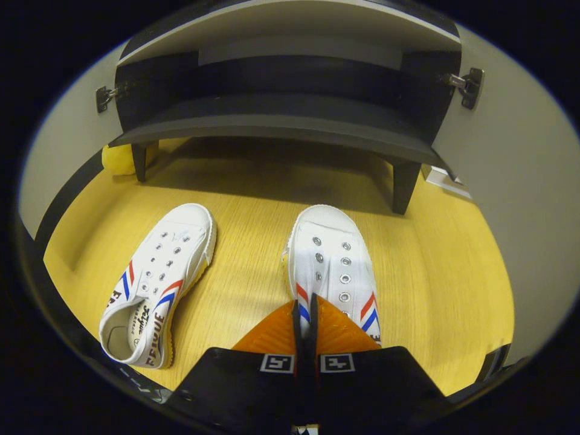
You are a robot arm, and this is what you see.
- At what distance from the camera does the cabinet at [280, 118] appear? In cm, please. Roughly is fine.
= 19
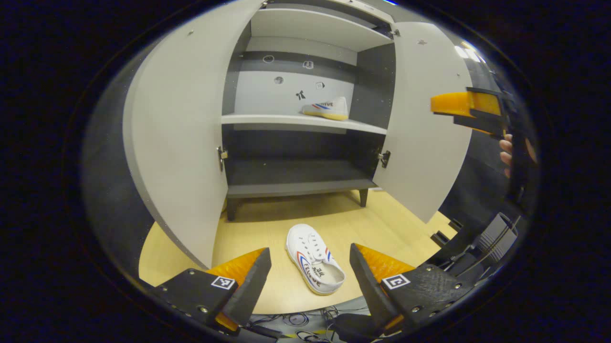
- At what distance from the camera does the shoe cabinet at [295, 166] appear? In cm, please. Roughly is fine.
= 54
